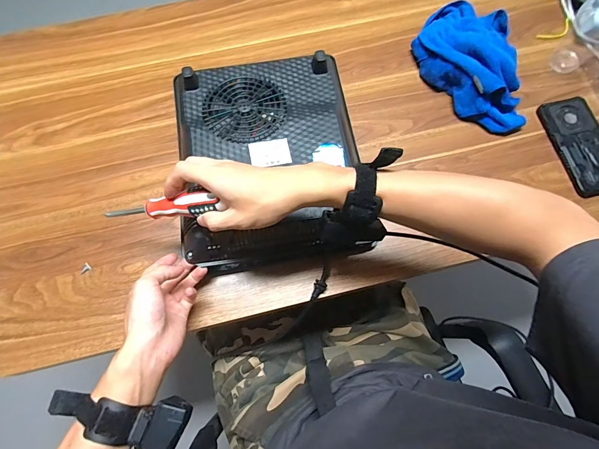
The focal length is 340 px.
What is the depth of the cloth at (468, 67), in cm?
56.5
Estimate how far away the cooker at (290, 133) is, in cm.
51.3
